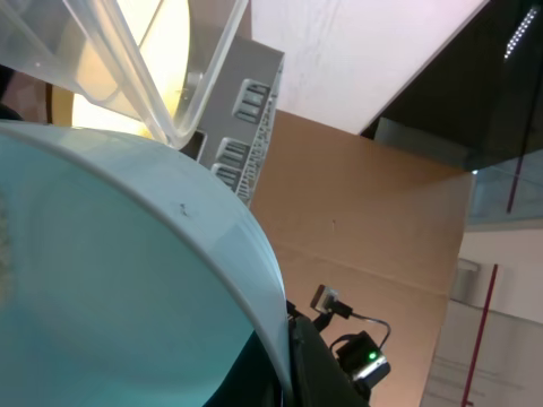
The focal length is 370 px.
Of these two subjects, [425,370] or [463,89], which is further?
[425,370]

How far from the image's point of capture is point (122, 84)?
10.1cm

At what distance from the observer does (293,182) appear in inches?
46.04

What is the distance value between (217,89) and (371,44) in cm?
40.3

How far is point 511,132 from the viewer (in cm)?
108.5

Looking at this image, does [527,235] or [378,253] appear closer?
[378,253]

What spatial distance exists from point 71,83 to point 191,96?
4.7 centimetres

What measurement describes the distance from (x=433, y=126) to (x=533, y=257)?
1939 millimetres

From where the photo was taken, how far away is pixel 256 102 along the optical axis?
1.775 ft

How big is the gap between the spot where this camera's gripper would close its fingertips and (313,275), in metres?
1.084

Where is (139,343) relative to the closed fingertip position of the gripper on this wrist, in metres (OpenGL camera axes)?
(-0.053, -0.021, -0.050)

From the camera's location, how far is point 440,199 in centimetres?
126.5

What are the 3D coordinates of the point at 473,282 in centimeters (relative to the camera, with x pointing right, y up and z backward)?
(175.3, -68.1, -312.0)

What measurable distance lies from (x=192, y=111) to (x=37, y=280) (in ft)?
0.286

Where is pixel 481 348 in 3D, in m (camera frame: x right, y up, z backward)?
(1.810, -1.253, -3.090)

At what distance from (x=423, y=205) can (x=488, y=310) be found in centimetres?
233.3

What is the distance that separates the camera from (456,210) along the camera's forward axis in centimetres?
127.0

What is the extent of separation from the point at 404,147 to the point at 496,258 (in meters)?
2.149

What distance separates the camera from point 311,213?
1.172 m

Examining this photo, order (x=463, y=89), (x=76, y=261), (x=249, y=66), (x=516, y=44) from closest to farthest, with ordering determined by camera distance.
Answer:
(x=76, y=261) → (x=249, y=66) → (x=516, y=44) → (x=463, y=89)

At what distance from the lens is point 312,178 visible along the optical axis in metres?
1.185

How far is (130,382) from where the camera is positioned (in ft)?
0.462

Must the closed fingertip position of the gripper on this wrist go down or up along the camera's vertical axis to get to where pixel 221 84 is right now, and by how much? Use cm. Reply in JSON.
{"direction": "up", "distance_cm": 20.8}

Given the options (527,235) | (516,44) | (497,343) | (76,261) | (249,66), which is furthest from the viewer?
(497,343)

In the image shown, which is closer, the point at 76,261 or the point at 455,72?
the point at 76,261

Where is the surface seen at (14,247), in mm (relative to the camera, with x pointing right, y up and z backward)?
(-87, -15, -126)

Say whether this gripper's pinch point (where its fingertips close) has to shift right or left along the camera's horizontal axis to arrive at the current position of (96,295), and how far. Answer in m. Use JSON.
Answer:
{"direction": "left", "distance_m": 0.069}
